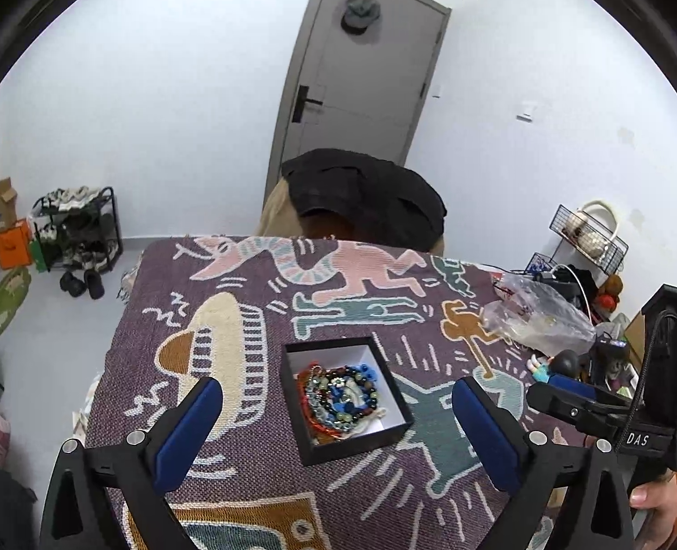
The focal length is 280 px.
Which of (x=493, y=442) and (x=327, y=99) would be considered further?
(x=327, y=99)

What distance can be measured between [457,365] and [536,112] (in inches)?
45.11

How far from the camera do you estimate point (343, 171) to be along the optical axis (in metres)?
0.690

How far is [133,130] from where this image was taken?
110.0 cm

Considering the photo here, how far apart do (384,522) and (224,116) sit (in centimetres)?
172.1

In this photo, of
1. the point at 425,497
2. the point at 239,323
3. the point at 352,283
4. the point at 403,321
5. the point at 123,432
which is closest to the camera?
the point at 123,432

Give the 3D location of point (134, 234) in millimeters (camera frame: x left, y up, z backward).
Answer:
(1365, 303, -1473)

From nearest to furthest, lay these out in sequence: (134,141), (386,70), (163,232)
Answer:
(134,141) < (386,70) < (163,232)

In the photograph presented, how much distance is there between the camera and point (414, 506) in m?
0.195

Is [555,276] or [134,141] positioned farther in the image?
[134,141]

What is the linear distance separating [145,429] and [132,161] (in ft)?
5.480

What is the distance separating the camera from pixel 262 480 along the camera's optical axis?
0.640 feet

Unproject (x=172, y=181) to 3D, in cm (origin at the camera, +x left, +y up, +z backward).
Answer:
(99.6, 58.8, -138.6)

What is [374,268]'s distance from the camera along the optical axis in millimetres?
536

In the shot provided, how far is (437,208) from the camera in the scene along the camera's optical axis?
76.8 centimetres

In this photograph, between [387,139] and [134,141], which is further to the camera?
[387,139]

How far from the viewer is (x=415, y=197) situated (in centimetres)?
73.2

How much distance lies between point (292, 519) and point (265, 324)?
0.815 ft

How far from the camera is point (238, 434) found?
228 mm

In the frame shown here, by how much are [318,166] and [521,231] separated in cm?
85.0

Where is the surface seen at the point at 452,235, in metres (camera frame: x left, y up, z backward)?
(-0.594, 0.214, -1.350)

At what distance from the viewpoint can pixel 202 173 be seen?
4.700 feet

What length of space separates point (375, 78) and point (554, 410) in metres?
1.790
